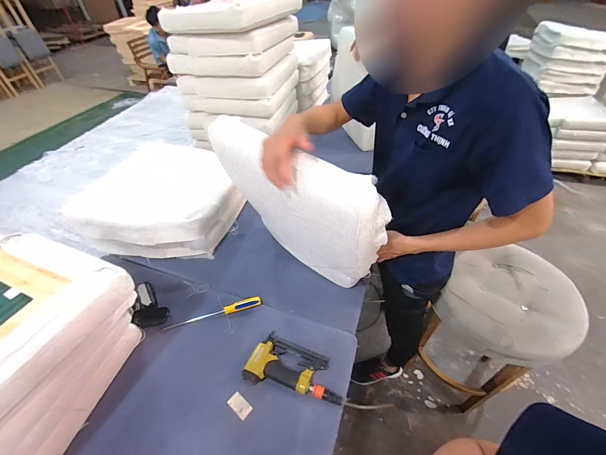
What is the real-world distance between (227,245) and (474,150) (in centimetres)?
83.8

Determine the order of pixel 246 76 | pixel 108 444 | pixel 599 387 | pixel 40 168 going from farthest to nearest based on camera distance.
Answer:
1. pixel 40 168
2. pixel 599 387
3. pixel 246 76
4. pixel 108 444

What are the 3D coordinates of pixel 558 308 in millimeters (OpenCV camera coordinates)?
(803, 256, 891)

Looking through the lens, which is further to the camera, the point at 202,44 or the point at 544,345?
the point at 202,44

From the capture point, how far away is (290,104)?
1.610 metres

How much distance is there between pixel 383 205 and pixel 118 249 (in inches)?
37.70

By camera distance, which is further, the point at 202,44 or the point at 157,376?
the point at 202,44

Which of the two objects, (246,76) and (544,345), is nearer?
(544,345)

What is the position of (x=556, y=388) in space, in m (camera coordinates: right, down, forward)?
(1.227, 0.780, 1.372)

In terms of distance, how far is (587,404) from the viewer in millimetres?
1327

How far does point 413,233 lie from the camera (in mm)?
743

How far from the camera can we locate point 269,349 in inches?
30.15

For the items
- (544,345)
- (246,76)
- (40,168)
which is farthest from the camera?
(40,168)

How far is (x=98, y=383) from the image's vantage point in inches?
27.92

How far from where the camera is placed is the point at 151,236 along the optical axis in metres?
0.924

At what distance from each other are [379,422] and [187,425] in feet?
3.158

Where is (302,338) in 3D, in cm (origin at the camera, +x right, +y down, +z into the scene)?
(-0.2, 32.2, 81.8)

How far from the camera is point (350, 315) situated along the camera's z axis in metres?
0.865

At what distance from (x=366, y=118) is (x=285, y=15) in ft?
2.898

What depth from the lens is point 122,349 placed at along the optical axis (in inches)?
29.65

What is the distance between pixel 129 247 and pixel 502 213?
3.617 feet

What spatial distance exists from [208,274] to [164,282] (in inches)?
5.78

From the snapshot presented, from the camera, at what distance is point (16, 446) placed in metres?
0.544
